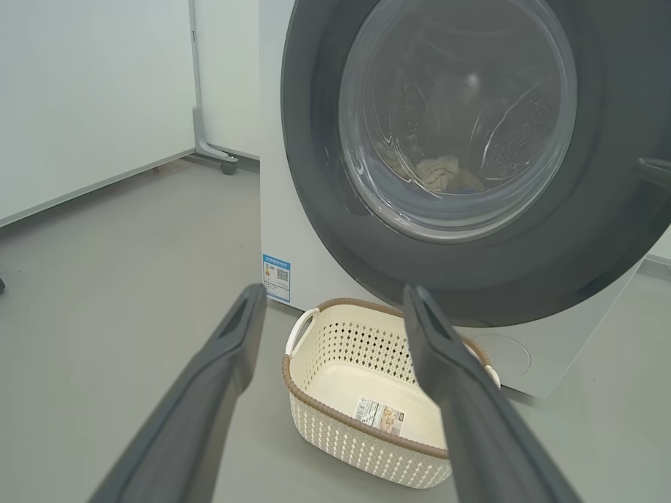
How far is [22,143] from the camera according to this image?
2.873ft

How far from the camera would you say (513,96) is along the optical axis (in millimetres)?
438

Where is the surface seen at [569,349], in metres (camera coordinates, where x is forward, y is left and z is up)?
(0.552, -0.365, -0.154)

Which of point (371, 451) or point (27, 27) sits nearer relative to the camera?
point (371, 451)

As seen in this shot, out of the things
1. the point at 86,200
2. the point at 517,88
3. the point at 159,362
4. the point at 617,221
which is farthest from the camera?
the point at 86,200

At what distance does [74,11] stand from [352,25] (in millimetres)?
901

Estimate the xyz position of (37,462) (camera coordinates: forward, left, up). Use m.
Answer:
(0.483, 0.421, -0.299)

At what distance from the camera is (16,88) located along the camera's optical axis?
822 millimetres

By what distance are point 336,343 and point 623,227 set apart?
1.574ft

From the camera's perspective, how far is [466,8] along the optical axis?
405mm

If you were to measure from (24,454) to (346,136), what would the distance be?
659 mm

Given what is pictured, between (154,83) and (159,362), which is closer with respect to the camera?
(159,362)

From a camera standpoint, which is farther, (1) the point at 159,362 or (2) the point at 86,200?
(2) the point at 86,200

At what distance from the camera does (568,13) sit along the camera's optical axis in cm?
26.9

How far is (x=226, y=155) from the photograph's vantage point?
4.817 ft

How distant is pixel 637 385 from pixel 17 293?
4.367 ft

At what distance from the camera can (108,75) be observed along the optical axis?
1.035 meters

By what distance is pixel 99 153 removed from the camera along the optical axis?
1089 millimetres

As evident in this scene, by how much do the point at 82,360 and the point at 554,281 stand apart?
0.753m

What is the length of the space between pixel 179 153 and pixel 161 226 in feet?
1.616

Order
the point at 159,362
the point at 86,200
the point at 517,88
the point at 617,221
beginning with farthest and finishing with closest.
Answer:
the point at 86,200 > the point at 159,362 > the point at 517,88 > the point at 617,221

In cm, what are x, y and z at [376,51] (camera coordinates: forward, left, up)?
(47.3, -5.5, 27.2)

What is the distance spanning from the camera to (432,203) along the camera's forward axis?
0.538m
